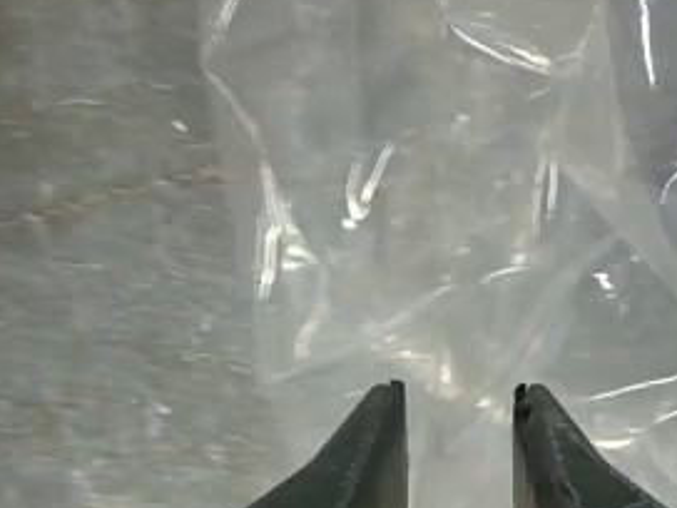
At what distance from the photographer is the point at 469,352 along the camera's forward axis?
0.652 feet

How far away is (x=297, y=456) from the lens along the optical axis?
0.226 meters

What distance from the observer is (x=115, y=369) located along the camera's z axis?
0.238 m

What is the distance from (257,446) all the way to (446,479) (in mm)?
46

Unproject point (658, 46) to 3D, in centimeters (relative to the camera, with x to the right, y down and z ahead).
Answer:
(5.5, -3.6, 16.3)

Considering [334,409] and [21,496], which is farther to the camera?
[21,496]

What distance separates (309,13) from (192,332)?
78 millimetres

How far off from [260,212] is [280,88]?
0.089 feet

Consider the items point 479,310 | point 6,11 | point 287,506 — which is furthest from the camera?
point 6,11

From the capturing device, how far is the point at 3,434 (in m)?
0.262

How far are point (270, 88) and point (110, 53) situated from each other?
0.036m

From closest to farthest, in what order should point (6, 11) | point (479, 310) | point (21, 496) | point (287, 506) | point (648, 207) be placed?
point (287, 506), point (648, 207), point (479, 310), point (6, 11), point (21, 496)

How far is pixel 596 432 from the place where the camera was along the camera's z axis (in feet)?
0.634

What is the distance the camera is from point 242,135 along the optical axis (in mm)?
203

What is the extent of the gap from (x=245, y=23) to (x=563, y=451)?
0.116 meters

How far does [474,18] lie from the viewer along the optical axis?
17.5cm

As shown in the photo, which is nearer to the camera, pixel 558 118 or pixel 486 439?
pixel 558 118

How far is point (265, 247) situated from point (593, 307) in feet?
0.231

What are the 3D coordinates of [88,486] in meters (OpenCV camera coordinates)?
(-0.063, 0.060, 0.256)

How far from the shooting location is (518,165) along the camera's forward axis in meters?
0.181

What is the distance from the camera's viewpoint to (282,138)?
199 millimetres

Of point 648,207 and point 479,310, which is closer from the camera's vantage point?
point 648,207

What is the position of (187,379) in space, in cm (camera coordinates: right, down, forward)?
(-3.4, 2.9, 23.1)
